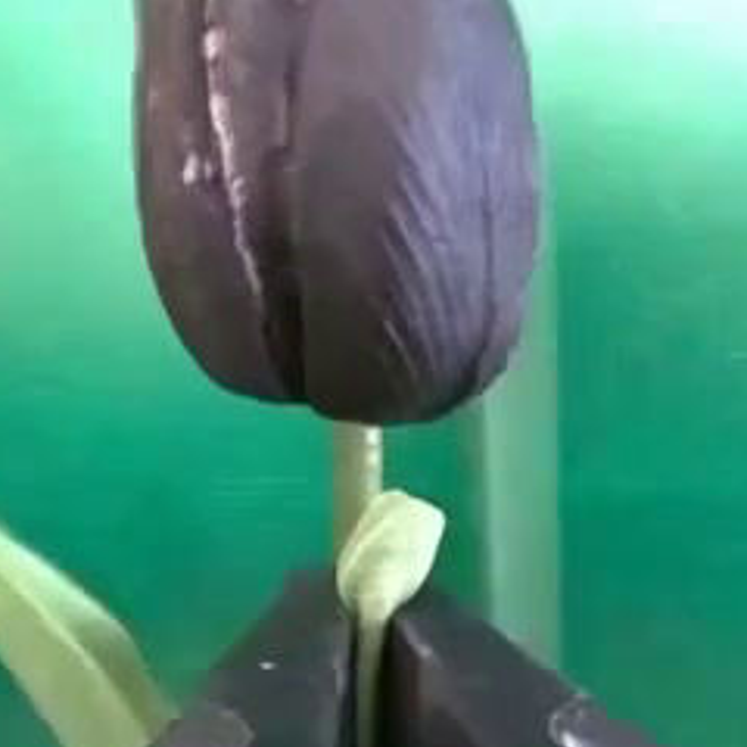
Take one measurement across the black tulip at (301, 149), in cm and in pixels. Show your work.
Actual size ~ 3.6 cm
Endpoints: (135, 149), (536, 149)
Apparent size = 536 - 135 = 401 px
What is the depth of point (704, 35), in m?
0.115
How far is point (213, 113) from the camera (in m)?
0.084
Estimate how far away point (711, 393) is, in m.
0.122
